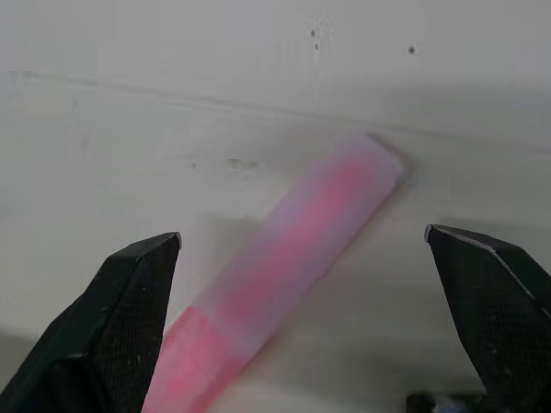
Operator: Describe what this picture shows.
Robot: A blurry, pink and whitish stick-shaped object lies on a pale, marked surface between two black gripper fingers.
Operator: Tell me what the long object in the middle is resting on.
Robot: The long pink object is resting on a whitish surface.
Operator: From the camera's point of view, which is nearer: the spot at (129, 394) or the point at (283, 287)? Format: JSON
Robot: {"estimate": "spot at (129, 394)"}
Operator: I want to know how far the spot at (294, 238) is from the camera. Measure in centimetres. Format: JSON
Robot: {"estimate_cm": 13.1}
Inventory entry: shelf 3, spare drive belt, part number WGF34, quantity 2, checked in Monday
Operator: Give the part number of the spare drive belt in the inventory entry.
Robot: The part number of the spare drive belt is WGF34.
Operator: Which is farther out, the spot at (76, 318) or the spot at (312, 88)? Format: JSON
Robot: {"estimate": "spot at (312, 88)"}
Operator: From where this photo was taken, how far away is the spot at (318, 123)? Measure in centimetres. Format: JSON
Robot: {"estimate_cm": 13.9}
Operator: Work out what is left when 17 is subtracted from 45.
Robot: 28
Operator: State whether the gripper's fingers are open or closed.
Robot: Open, with a wide gap
